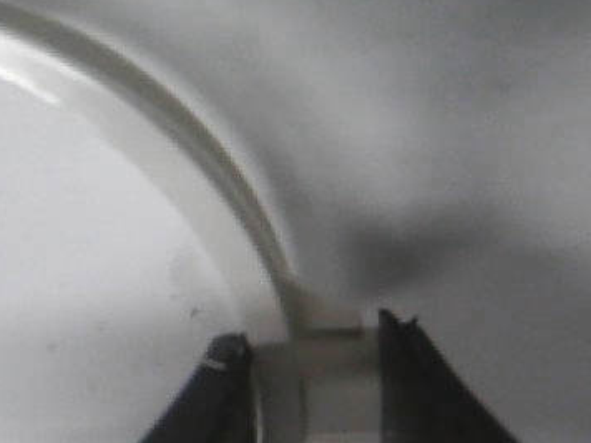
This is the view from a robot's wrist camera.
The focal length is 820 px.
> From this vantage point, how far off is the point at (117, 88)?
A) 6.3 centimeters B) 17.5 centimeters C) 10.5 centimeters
C
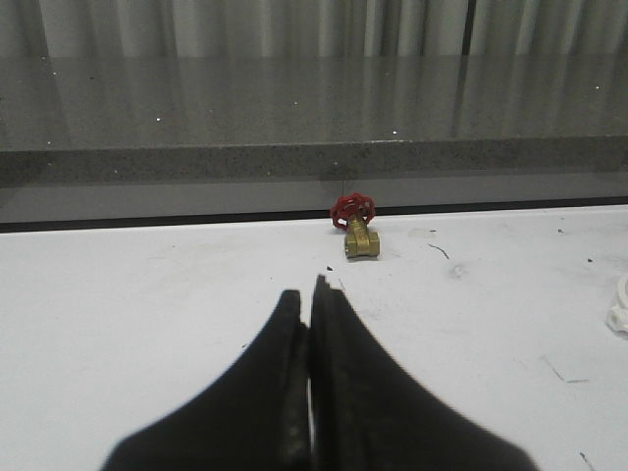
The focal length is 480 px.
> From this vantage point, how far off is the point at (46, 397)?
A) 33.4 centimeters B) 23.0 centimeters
A
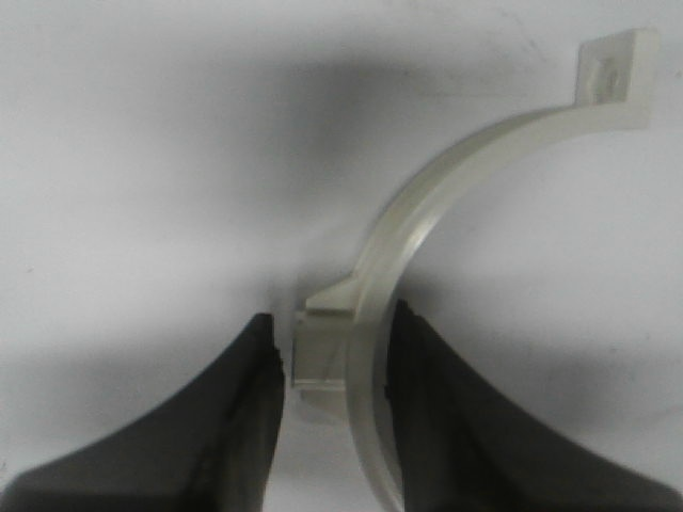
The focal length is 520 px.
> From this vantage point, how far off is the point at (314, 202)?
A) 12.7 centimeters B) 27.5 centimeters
A
